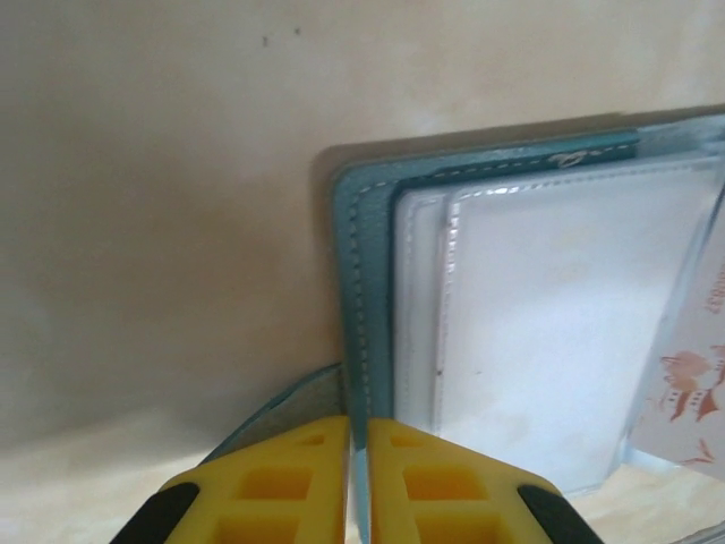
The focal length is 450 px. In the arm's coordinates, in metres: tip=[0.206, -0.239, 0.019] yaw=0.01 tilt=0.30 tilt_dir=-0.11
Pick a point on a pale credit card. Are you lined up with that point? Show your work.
Pale credit card: pixel (693, 387)
Where the gripper would land: (348, 412)
Gap right in the image ≈ 0.083 m
Gap up in the image ≈ -0.001 m
Image right, in the arm's axes = (cos(yaw), sin(yaw)) = (cos(0.01), sin(0.01)) = (1.000, 0.010)
Image up, in the arm's axes = (-sin(yaw), cos(yaw)) = (-0.010, 1.000)
Move = gap right × image right + gap up × image up = 0.083 × (1.000, 0.010) + (-0.001) × (-0.010, 1.000) = (0.083, 0.000) m
Goal = tip + move = (0.206, -0.239) + (0.083, 0.000) = (0.289, -0.239) m
Length of the move = √(0.083² + 0.000²) = 0.083 m
Lined up (within 0.02 m)? 0.083 ≥ 0.02, so no
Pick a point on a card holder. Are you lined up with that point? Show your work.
Card holder: pixel (368, 295)
Where the gripper would land: (348, 412)
Gap right in the image ≈ 0.003 m
Gap up in the image ≈ 0.033 m
Image right, in the arm's axes = (cos(yaw), sin(yaw)) = (cos(0.01), sin(0.01)) = (1.000, 0.010)
Image up, in the arm's axes = (-sin(yaw), cos(yaw)) = (-0.010, 1.000)
Move = gap right × image right + gap up × image up = 0.003 × (1.000, 0.010) + 0.033 × (-0.010, 1.000) = (0.003, 0.033) m
Goal = tip + move = (0.206, -0.239) + (0.003, 0.033) = (0.209, -0.206) m
Length of the move = √(0.003² + 0.033²) = 0.033 m
Lined up (within 0.02 m)? 0.033 ≥ 0.02, so no
